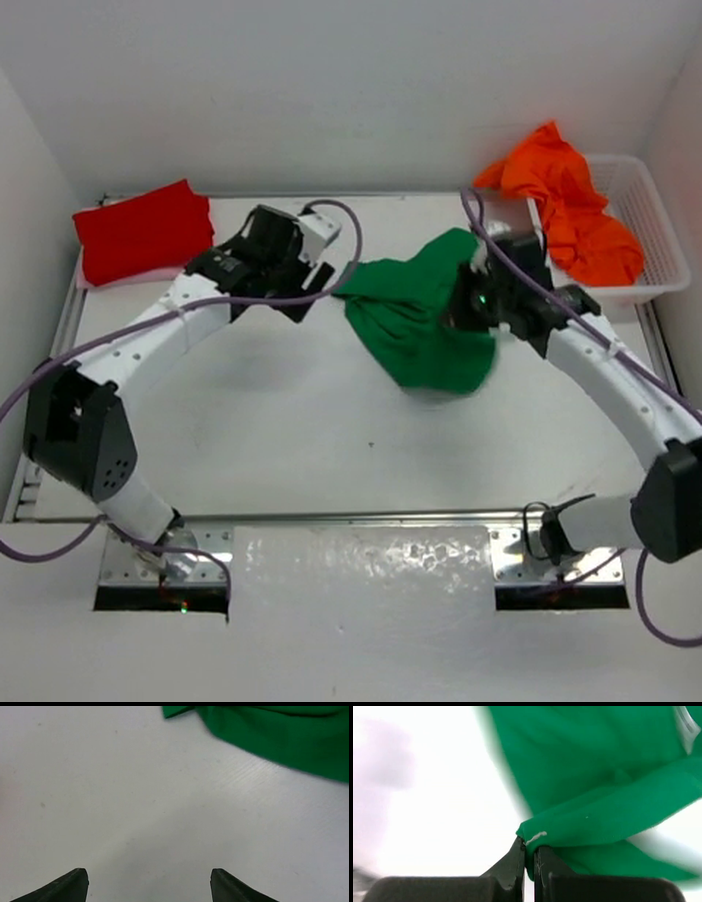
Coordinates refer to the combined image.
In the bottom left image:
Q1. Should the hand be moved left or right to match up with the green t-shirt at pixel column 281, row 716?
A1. right

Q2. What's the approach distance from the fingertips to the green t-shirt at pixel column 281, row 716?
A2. 0.180 m

